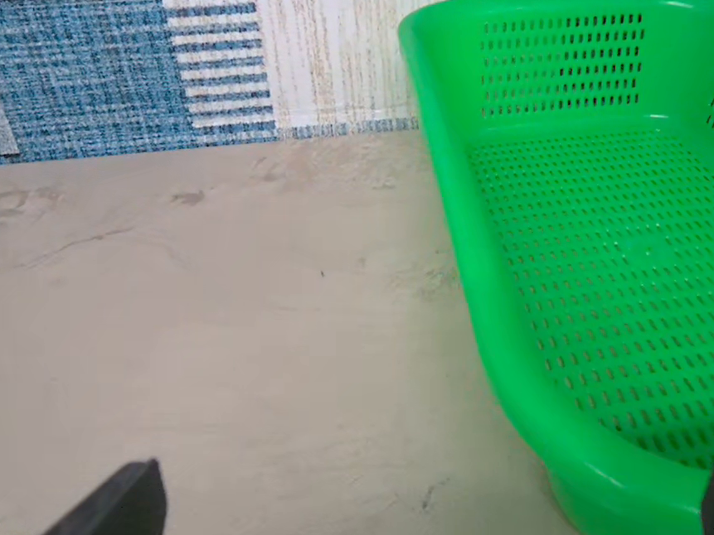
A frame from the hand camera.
how far apart the surface at <225, 190> and the surface at <121, 448>
Use cm.
Approximately 18.9 cm
Find the distance between the surface at <225, 190> and the camera. Use cm.
Approximately 41.4 cm
what's the real distance the surface at <501, 181> to the surface at <110, 17>
Use cm.
Approximately 32.2 cm
Seen from the camera, which is farther off, the surface at <501, 181> or the surface at <121, 448>?
The surface at <501, 181>
